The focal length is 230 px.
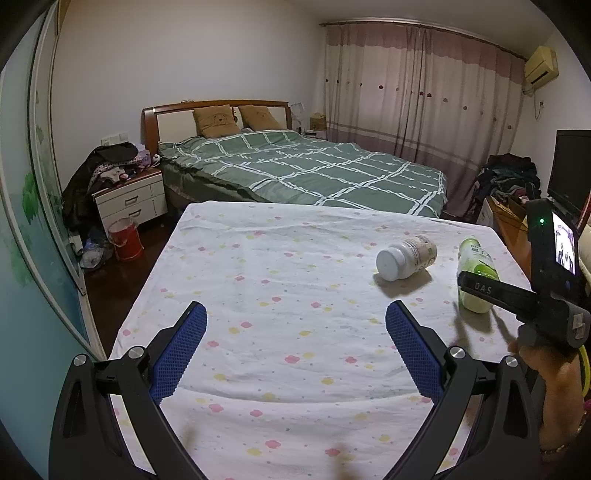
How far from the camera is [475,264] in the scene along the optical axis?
0.215 metres

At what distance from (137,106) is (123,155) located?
56.4 centimetres

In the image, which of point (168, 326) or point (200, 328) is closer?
point (200, 328)

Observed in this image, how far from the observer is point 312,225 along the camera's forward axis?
0.336 meters

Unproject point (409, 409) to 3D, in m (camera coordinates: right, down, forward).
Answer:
(0.093, 0.133, 0.128)

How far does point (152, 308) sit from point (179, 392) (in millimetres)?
101

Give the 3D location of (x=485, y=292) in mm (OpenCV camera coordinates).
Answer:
(177, 45, 150)

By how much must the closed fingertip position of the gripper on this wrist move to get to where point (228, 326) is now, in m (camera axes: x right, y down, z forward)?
(-0.060, 0.043, 0.064)

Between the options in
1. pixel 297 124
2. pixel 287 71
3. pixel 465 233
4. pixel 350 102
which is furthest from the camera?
pixel 297 124

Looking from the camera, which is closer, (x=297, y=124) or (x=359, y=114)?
(x=359, y=114)

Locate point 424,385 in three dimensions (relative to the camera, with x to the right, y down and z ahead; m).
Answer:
(0.050, 0.054, 0.063)

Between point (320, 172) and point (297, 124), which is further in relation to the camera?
point (297, 124)

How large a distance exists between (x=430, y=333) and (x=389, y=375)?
0.113 metres

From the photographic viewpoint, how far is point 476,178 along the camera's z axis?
2.015 m

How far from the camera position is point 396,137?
2.544 metres

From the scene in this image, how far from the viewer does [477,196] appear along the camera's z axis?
5.490 ft

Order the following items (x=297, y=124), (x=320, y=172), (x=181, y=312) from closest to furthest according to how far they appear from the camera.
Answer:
(x=181, y=312) < (x=320, y=172) < (x=297, y=124)

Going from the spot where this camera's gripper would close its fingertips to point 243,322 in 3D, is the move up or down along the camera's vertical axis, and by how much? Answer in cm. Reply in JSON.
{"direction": "down", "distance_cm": 4.0}

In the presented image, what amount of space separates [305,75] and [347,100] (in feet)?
2.412

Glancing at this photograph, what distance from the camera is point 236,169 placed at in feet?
3.959

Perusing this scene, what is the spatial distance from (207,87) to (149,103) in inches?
25.35

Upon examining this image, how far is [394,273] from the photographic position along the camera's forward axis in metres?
0.243

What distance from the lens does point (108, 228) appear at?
1.266m

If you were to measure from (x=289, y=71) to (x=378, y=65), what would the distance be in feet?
4.050

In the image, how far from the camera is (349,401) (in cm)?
14.0

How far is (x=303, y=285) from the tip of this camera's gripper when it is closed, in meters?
0.118

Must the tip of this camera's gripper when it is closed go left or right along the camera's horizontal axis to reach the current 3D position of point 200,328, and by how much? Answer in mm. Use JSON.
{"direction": "left", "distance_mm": 46}
